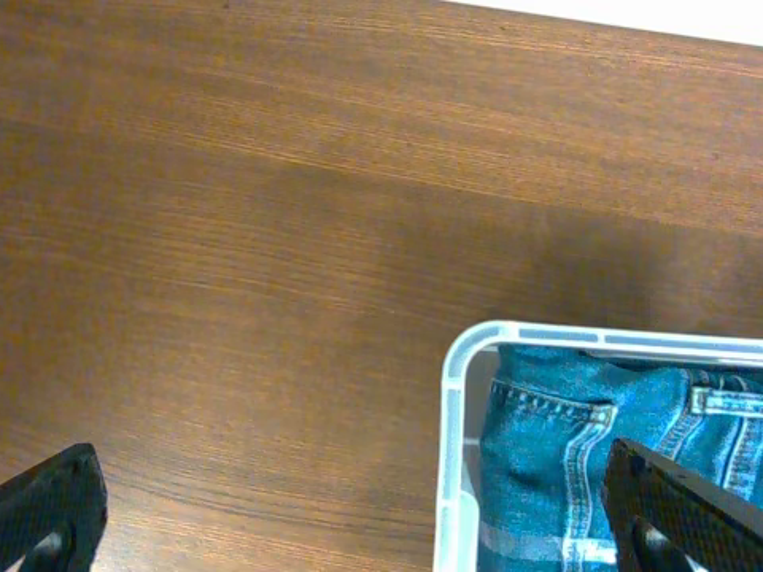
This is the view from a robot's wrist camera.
### How much more must the gripper move forward for its fingers to be level with the blue garment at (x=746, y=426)?
about 13.7 cm

### Please report the left/right offset of the blue garment from the gripper.
right by 20.4 cm

